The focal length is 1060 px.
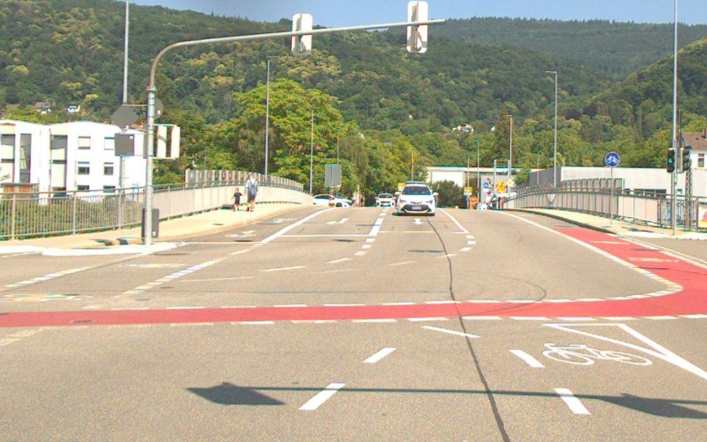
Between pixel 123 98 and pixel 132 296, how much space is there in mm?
21618

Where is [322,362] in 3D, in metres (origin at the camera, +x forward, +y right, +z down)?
(9.59, -0.27, 1.20)

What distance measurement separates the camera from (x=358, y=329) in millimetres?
12007

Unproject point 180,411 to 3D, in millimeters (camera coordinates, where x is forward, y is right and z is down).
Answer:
(7557, -1199, 1259)

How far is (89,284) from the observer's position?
17980mm

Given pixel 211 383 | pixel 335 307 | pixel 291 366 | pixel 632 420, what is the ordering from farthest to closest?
1. pixel 335 307
2. pixel 291 366
3. pixel 211 383
4. pixel 632 420

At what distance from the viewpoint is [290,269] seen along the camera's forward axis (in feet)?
69.2

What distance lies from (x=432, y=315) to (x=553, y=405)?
5559mm

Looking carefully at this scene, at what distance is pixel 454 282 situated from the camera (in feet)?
59.3

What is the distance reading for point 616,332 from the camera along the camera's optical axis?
475 inches

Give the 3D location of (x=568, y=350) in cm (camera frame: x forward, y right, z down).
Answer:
(1044, 212, 123)

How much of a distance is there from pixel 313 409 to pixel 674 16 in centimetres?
3753

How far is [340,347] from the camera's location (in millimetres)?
10546

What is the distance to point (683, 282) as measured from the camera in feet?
64.7

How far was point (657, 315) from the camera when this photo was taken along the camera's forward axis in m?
14.0

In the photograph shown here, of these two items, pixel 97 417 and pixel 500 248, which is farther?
pixel 500 248

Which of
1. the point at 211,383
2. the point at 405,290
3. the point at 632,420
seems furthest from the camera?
the point at 405,290

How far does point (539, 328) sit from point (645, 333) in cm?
122

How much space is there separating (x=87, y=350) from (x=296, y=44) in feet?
63.5

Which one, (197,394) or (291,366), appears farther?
(291,366)

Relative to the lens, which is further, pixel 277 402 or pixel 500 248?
pixel 500 248

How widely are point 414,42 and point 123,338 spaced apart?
18.4m

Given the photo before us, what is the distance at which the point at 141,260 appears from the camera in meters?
23.8
